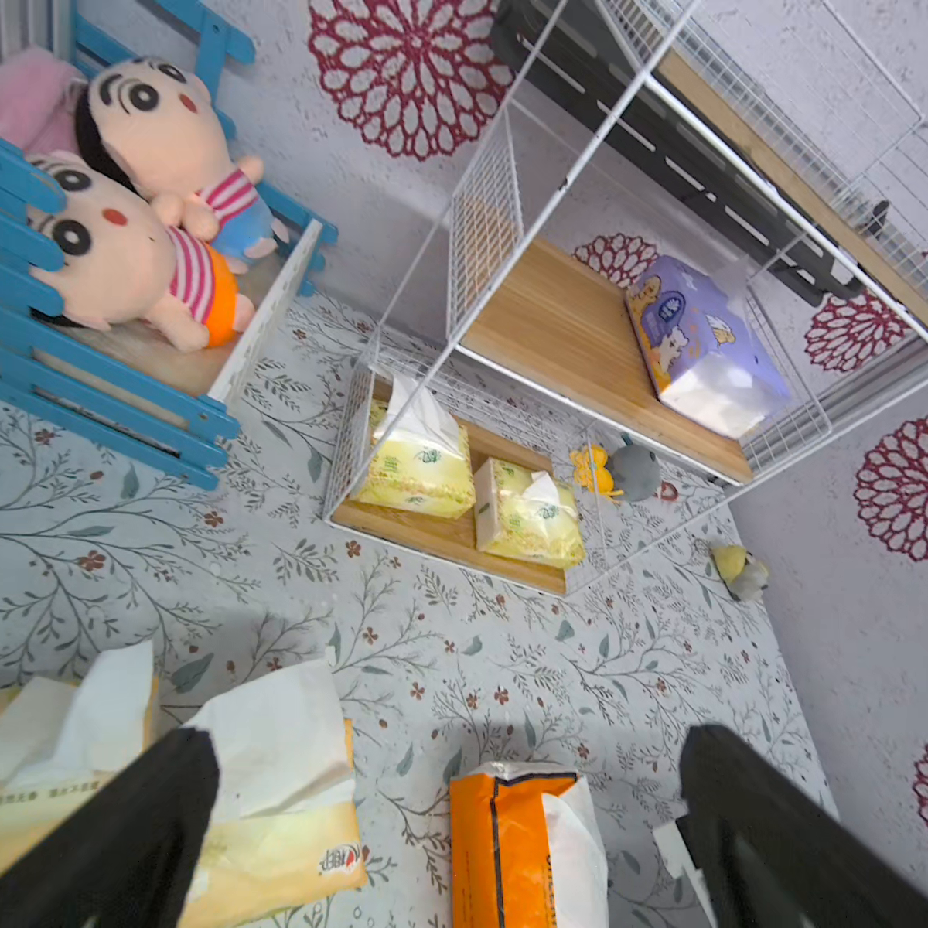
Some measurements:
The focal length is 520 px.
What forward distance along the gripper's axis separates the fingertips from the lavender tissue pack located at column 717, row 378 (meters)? 0.330
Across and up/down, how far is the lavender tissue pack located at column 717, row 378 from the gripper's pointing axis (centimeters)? right by 20.1, then down by 4.3
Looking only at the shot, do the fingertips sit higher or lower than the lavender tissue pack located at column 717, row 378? lower
